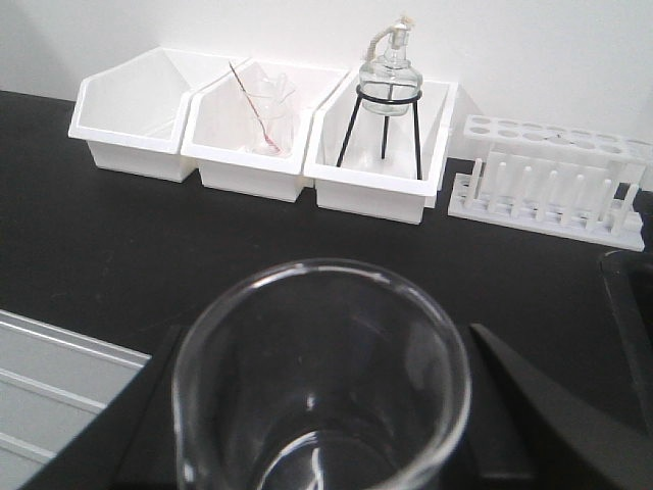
Operator: Tell me which of the spot at pixel x=135, y=126 and the spot at pixel x=137, y=246 is more distant from the lens.
Robot: spot at pixel x=135, y=126
Operator: how far is the spot at pixel x=93, y=22 from the spot at pixel x=101, y=159 in real life
Use inches. Roughly is fine. Leave out the unit.
Robot: 11
Operator: Please tell me the depth of the spot at pixel x=101, y=159 as seen from the camera. Use inches. Roughly is fine. Leave out the unit.
Robot: 27
Operator: How far into the scene is the spot at pixel x=210, y=147, counting from the camera (inches)? Roughly is fine. Leave out the unit.
Robot: 24
Operator: is the spot at pixel x=93, y=22 closer than 20 in to the camera
Reply YES or NO.
Robot: NO
Operator: Which has more distance from the camera: the spot at pixel x=228, y=331 or the spot at pixel x=170, y=288?
Robot: spot at pixel x=170, y=288
Operator: How far would I have to move to get from the spot at pixel x=210, y=147 to the spot at pixel x=135, y=126 in a straight line (inches)? Roughly is fine. Leave out the unit.
Robot: 8
